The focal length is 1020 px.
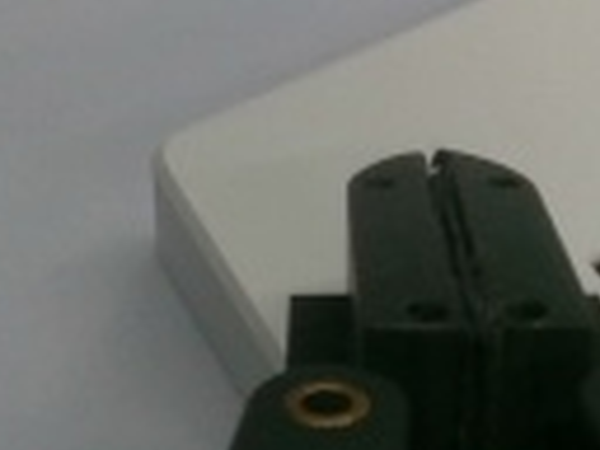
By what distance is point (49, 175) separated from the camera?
0.154m

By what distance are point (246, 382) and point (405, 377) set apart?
56 mm

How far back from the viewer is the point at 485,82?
0.445ft

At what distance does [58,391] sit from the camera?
0.137m

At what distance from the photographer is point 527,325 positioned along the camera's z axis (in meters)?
0.077

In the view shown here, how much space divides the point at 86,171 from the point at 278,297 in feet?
0.166

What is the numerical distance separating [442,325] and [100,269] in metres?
0.079

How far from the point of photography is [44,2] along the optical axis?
0.559ft

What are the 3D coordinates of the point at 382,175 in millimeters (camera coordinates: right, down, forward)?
(9, -5, 106)

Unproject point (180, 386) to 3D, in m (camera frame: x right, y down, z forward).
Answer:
(-0.016, 0.022, 0.138)

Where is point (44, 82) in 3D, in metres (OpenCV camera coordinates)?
(-0.040, -0.023, 0.162)

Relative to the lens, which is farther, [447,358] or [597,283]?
[597,283]

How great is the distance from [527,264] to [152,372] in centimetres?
6.9

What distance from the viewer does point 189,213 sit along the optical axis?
125 mm

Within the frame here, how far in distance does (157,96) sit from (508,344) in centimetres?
9.8

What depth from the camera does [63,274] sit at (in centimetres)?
14.6

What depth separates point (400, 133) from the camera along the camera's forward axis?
0.131 m

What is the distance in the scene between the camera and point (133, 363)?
139 millimetres

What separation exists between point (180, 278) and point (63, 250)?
2.0 cm
